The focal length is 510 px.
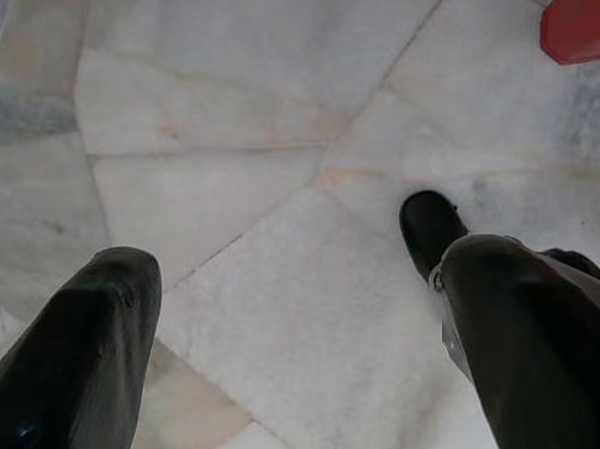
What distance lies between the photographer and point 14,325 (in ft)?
2.455

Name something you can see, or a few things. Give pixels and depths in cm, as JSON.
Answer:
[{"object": "marble floor", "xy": [240, 86], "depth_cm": 63.9}]

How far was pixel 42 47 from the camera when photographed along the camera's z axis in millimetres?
674

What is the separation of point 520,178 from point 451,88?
0.443ft

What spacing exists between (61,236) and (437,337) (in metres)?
0.541

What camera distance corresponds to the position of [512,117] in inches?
23.77

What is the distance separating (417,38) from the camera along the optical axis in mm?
606

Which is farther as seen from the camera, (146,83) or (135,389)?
(146,83)

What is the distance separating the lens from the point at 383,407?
2.165 feet

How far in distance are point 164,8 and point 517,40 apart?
433 millimetres

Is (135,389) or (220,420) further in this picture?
(220,420)

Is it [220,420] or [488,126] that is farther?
[220,420]

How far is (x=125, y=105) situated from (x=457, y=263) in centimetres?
64.9

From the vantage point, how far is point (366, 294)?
64.7cm

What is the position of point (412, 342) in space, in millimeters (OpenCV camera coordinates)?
(144, 151, 644)

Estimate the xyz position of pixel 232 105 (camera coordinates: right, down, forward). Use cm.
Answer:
(-8.7, -15.3, 64.4)

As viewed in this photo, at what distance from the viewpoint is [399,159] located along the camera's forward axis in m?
0.624

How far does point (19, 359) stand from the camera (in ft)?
0.202
